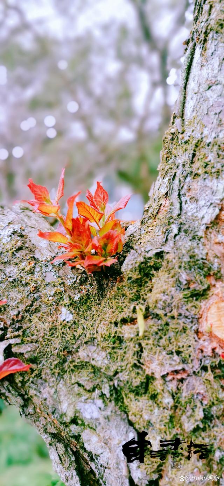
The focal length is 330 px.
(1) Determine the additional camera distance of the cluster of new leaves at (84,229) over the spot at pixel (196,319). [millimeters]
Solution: 31 mm.
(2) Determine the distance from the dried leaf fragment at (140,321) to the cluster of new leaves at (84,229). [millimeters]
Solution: I get 74 mm.
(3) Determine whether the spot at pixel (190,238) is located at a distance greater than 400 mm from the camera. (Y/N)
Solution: N
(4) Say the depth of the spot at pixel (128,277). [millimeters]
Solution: Around 220 mm.
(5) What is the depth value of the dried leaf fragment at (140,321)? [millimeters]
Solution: That's 201 mm.
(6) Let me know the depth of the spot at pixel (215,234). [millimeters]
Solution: Maybe 207 mm.
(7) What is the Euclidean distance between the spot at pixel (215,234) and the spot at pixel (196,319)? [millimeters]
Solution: Somewhere around 54 mm.
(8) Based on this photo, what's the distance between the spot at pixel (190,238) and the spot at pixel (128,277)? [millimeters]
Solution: Somewhere around 49 mm.
